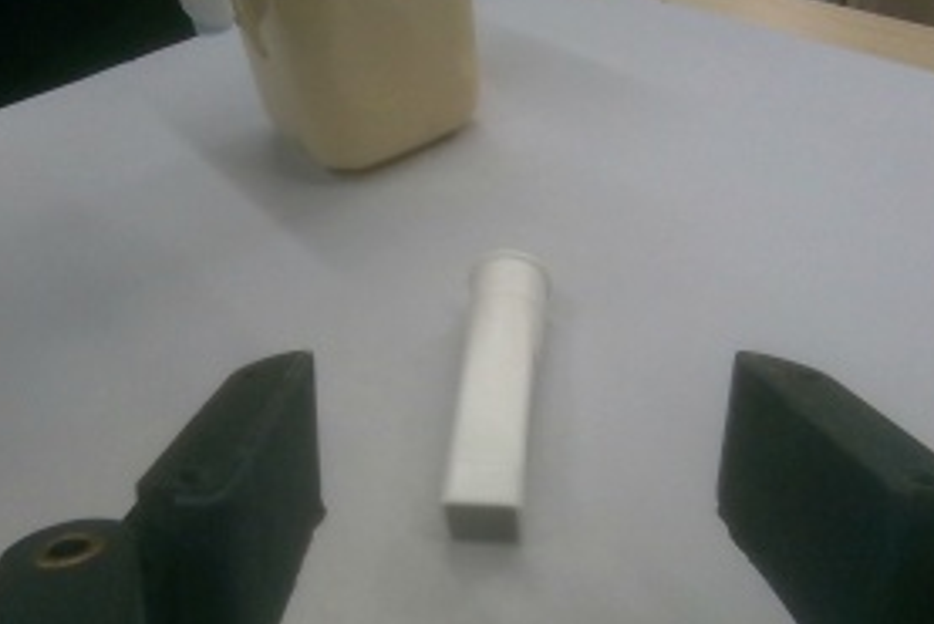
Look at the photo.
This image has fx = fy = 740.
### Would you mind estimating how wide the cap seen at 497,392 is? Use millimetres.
19mm

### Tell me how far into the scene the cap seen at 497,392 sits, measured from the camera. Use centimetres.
19.1cm

